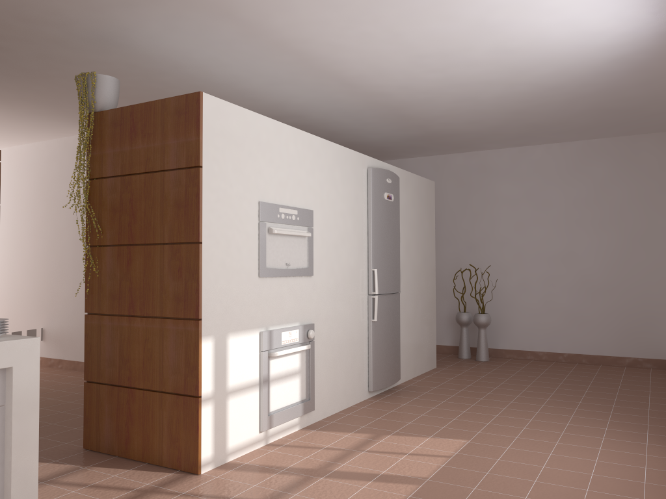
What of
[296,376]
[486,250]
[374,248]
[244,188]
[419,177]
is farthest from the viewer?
[486,250]

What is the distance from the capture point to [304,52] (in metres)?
3.83

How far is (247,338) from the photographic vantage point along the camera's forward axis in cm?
334

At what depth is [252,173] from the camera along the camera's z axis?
3.41 m

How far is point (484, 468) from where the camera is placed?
3062 millimetres

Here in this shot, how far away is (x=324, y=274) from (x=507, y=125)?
9.32 ft

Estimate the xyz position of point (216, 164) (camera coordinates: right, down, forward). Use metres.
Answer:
(-0.63, -0.46, 3.14)

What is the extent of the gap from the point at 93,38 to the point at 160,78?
2.57 feet

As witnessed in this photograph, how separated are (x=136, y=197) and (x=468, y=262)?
187 inches

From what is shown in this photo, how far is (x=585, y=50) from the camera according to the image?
380cm

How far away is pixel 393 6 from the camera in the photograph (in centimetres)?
316

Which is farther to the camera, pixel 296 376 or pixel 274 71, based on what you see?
pixel 274 71

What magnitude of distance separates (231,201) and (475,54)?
195 centimetres

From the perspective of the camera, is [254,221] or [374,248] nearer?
[254,221]

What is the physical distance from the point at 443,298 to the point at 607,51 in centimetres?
394

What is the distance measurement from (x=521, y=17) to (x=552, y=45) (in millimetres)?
533

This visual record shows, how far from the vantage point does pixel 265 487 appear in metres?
2.80

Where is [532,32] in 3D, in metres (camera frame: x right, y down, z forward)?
(1.22, -1.32, 3.51)

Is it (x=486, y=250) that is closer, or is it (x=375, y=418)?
(x=375, y=418)

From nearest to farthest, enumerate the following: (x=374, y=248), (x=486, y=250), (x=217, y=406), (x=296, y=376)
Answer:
(x=217, y=406)
(x=296, y=376)
(x=374, y=248)
(x=486, y=250)

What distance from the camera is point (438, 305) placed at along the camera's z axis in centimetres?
726

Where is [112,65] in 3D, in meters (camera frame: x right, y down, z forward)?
(-1.55, -1.30, 4.05)

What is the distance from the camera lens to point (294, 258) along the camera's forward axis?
378cm
